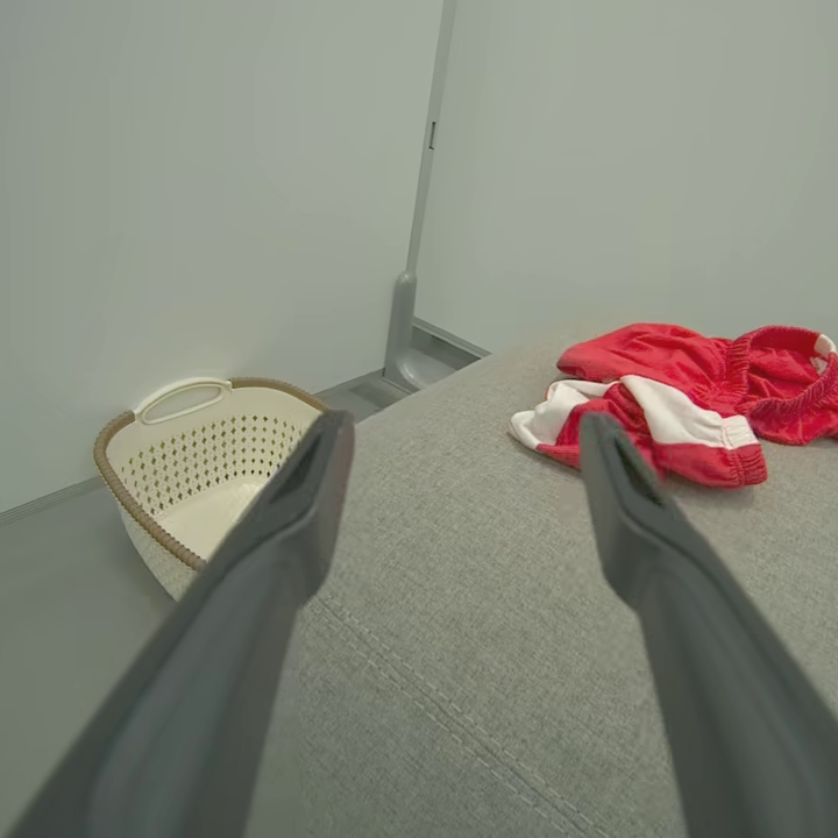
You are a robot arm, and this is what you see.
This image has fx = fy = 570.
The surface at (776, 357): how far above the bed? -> Around 0.038 m
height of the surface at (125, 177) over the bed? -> Around 0.058 m
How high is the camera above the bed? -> Around 0.205 m
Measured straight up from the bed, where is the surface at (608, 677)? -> Around 0.000 m
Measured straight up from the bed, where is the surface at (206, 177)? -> Around 0.049 m
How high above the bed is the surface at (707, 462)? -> Around 0.031 m
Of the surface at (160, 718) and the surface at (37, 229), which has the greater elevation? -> The surface at (160, 718)
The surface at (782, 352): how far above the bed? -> Around 0.037 m
